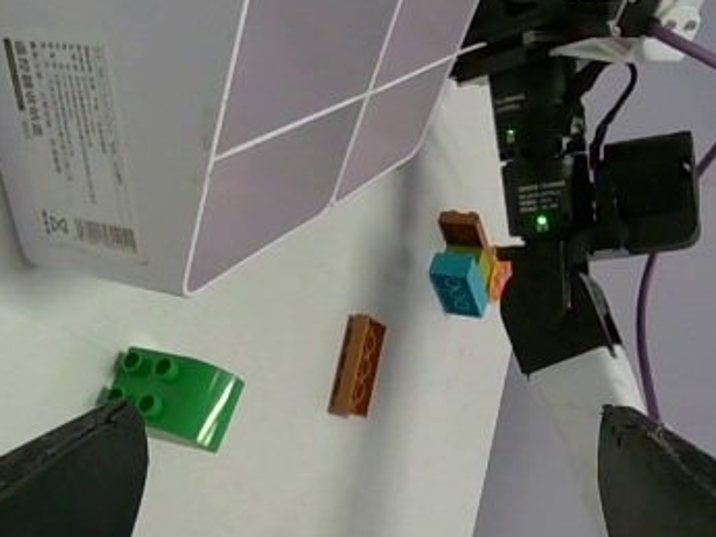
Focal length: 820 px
closer to viewer the surface at (393, 426) vs the surface at (194, 457) = The surface at (194, 457)
the surface at (123, 67) distance from viewpoint = 23.1 cm
the surface at (492, 73) distance from the surface at (393, 426) = 26.4 cm
depth reading for the surface at (434, 17) = 36.3 cm
closer one (the surface at (393, 191), the surface at (486, 123)) = The surface at (393, 191)
the surface at (492, 73) camera depth = 51.5 cm
the surface at (123, 67) to the surface at (486, 123) dist = 53.0 cm
